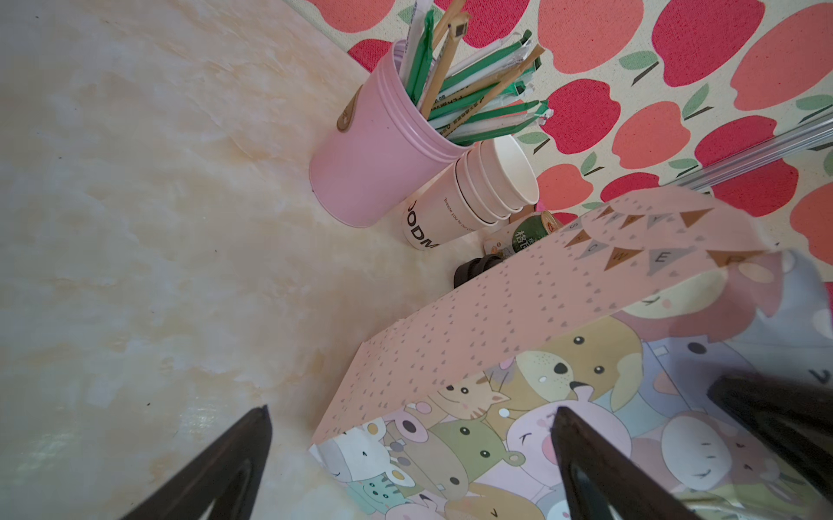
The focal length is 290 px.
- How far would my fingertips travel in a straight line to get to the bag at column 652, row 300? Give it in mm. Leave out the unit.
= 103
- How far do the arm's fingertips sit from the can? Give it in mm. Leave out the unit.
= 430
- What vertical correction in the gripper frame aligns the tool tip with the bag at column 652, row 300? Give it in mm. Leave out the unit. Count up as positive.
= 21
